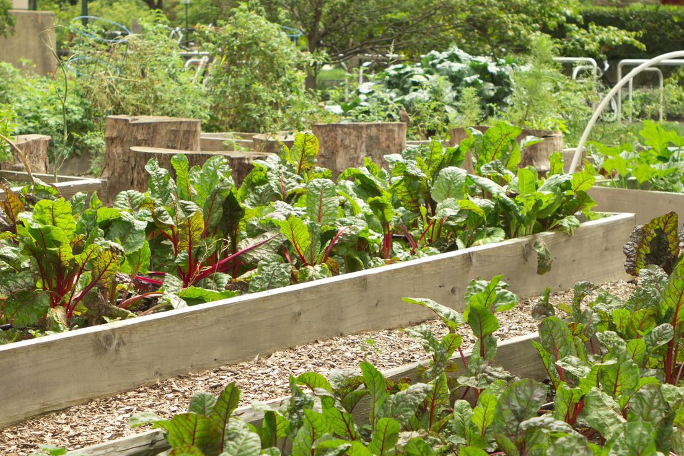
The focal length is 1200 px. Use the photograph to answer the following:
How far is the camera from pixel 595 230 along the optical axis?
592cm

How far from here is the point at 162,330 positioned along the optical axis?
4061 millimetres

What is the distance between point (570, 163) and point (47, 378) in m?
5.41

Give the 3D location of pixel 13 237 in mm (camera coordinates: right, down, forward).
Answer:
(-1087, 33, 4048)

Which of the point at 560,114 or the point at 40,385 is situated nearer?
the point at 40,385

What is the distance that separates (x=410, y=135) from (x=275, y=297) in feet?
17.3

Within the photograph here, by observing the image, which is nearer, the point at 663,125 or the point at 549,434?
the point at 549,434

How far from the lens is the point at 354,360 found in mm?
4385

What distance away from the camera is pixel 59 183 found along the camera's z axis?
22.1 feet

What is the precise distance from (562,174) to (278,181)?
1.42 m

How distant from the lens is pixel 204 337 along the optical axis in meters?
4.19

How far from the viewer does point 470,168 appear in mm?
8030

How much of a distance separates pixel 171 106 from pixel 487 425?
247 inches

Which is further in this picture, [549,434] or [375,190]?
[375,190]

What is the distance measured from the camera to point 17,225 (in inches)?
161

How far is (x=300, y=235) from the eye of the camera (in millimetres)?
4580

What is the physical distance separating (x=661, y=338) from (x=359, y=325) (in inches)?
71.0

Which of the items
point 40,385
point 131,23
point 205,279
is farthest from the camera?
point 131,23

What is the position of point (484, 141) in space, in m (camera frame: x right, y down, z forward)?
(0.71, -0.43, 5.93)

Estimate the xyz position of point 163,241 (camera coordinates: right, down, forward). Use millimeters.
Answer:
(-687, 52, 4671)

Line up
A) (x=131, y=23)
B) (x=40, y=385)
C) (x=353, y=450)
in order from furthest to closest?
(x=131, y=23), (x=40, y=385), (x=353, y=450)

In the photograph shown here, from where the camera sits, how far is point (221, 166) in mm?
4747

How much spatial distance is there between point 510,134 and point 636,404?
3.55 metres
